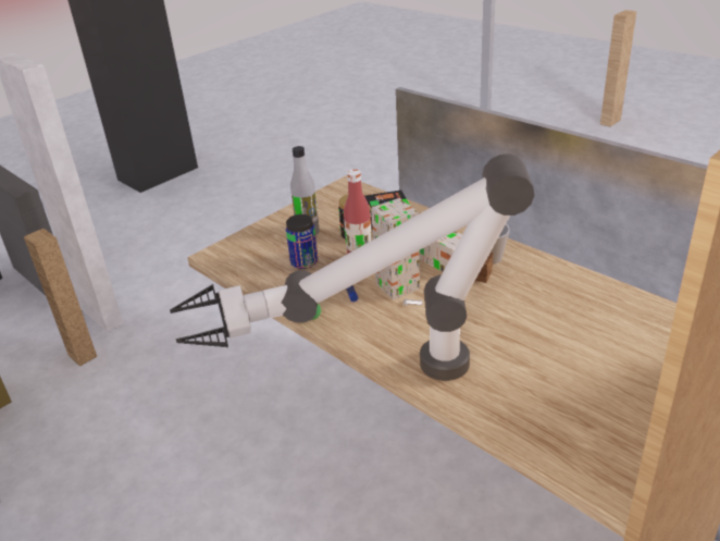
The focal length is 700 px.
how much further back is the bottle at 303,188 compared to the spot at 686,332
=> 2.9 feet
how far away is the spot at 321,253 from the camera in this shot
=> 5.6 feet
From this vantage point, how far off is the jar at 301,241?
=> 5.2 feet
